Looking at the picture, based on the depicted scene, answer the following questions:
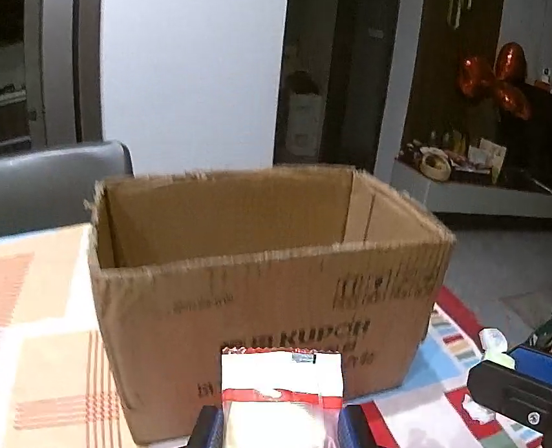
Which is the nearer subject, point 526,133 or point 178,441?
point 178,441

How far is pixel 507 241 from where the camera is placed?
2506 mm

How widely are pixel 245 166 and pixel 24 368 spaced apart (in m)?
1.192

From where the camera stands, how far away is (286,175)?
0.352 m

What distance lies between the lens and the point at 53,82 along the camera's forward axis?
48.45 inches

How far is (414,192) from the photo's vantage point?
231.6 centimetres

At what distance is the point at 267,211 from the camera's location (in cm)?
36.0

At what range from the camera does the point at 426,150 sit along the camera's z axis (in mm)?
2237

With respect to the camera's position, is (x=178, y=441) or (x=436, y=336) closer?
(x=178, y=441)

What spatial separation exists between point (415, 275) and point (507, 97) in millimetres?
2488

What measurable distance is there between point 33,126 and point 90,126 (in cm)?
37.7

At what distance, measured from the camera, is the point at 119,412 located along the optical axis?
10.69 inches

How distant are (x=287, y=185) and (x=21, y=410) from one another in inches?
12.02

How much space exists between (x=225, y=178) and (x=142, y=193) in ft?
0.231

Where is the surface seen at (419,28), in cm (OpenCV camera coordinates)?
(86.0, -127.6, 216.9)

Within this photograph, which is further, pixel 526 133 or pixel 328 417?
pixel 526 133

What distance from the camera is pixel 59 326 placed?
35.7 cm

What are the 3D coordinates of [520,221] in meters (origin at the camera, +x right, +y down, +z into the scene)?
(1.949, -0.118, 2.787)

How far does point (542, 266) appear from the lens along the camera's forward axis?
2.226 meters

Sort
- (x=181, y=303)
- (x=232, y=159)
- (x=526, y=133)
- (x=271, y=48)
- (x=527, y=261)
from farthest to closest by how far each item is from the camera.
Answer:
1. (x=526, y=133)
2. (x=527, y=261)
3. (x=232, y=159)
4. (x=271, y=48)
5. (x=181, y=303)

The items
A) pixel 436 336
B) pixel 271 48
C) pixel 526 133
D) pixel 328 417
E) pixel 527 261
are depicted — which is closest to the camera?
pixel 328 417

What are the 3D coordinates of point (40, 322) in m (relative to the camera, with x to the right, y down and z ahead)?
(-0.252, 0.092, 0.360)

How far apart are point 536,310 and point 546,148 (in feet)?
5.244
